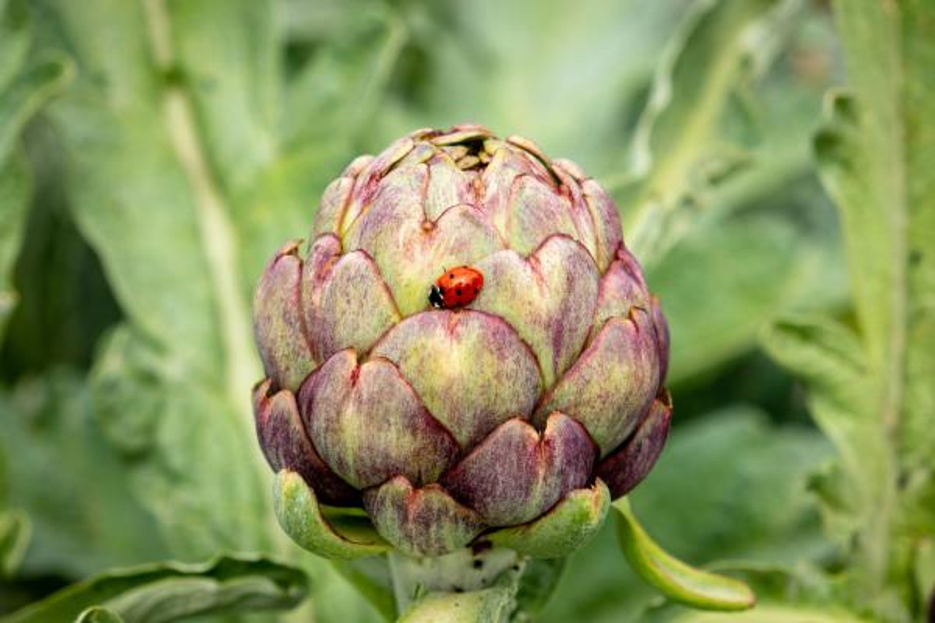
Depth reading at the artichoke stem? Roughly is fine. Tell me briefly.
It's roughly 34 centimeters from the lens.

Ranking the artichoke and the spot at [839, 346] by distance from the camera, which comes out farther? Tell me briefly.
That's the spot at [839, 346].

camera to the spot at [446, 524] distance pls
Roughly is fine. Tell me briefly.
32 centimeters, roughly.

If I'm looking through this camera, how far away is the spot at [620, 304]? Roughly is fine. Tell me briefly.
32 centimeters.

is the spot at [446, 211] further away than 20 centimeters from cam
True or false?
true

